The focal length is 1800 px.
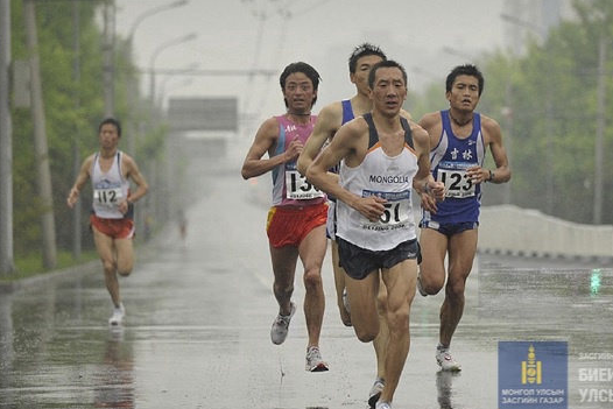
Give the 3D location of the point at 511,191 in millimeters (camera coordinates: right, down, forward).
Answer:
(8911, -558, 78505)

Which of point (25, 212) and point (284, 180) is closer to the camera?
point (284, 180)

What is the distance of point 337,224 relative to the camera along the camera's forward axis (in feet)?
35.2

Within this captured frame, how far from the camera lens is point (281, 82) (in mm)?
13210

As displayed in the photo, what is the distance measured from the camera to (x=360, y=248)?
10.5 meters

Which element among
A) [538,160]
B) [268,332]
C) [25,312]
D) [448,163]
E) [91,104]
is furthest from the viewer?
[538,160]

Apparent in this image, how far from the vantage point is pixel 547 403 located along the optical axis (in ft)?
35.1

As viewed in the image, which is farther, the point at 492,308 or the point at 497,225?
the point at 497,225

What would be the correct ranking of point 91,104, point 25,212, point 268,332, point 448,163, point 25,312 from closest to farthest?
1. point 448,163
2. point 268,332
3. point 25,312
4. point 25,212
5. point 91,104

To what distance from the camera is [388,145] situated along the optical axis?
33.9ft

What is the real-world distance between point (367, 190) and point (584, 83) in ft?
210

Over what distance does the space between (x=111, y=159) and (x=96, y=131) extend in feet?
104

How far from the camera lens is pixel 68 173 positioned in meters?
47.9

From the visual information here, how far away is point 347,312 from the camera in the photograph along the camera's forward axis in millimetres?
12524

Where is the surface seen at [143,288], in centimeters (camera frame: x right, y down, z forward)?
(-248, 128, 2758)

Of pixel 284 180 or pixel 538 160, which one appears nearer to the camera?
pixel 284 180

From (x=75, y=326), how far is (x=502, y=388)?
7.88 meters

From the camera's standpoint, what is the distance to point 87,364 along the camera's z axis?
14030 millimetres

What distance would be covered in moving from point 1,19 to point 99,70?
21139 mm

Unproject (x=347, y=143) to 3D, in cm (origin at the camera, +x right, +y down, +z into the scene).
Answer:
(24, -35, 1031)

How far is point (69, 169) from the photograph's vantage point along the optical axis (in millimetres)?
48008

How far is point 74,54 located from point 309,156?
103 feet

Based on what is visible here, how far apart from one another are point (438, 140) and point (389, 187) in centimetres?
266
